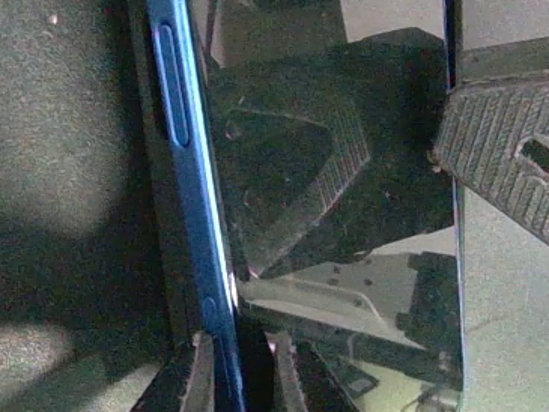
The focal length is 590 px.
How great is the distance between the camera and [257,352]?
0.097m

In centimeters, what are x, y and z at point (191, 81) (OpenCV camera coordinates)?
(-1.2, -1.8, 8.3)

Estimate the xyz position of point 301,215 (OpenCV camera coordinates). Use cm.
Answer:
(0.4, 0.2, 10.0)

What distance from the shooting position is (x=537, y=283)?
200 millimetres

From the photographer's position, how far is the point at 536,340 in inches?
8.08

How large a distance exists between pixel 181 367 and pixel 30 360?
27 millimetres

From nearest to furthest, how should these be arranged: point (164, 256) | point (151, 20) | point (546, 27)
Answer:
point (151, 20) < point (164, 256) < point (546, 27)

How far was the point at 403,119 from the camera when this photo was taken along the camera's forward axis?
0.376 feet

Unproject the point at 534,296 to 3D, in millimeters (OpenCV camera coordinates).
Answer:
(85, 29, 200)

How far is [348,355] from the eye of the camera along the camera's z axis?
11.1cm

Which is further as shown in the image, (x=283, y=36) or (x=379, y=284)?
(x=379, y=284)

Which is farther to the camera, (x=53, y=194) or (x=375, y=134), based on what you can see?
(x=375, y=134)

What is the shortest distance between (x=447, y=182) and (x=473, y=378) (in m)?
0.079

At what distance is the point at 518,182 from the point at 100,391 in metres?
0.083

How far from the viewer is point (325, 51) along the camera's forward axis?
0.325 feet

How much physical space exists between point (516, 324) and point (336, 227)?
11.6cm

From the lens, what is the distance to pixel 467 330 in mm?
175

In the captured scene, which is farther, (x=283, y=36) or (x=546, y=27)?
(x=546, y=27)

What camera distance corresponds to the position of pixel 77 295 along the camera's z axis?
94 millimetres

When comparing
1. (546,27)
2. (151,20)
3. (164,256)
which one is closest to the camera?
(151,20)

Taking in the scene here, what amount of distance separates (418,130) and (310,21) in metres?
0.035

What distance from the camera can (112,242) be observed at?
96 millimetres
